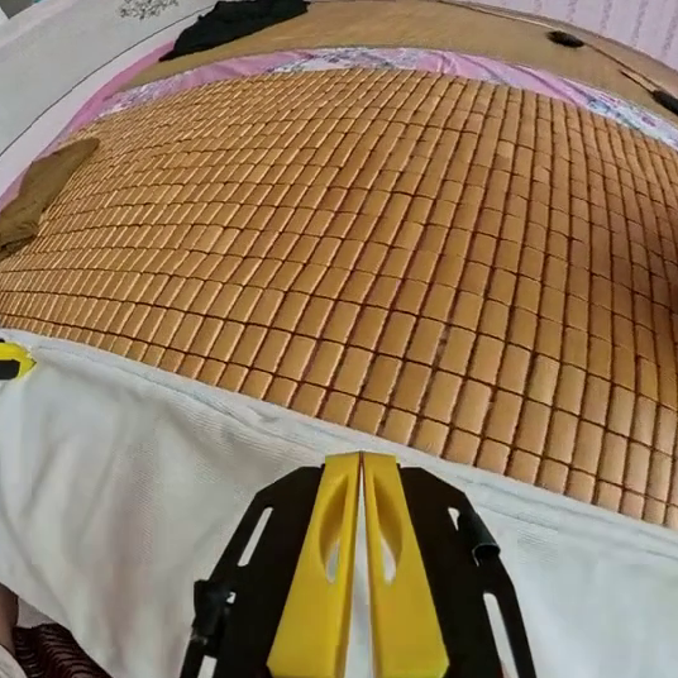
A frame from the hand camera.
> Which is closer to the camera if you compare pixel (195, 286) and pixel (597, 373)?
pixel (597, 373)
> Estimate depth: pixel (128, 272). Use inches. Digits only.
14.7
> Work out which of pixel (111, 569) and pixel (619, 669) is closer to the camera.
pixel (619, 669)
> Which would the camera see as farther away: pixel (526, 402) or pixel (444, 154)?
pixel (444, 154)
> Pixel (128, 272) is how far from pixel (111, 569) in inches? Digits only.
12.1
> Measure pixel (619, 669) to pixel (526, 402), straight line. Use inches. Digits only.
8.2
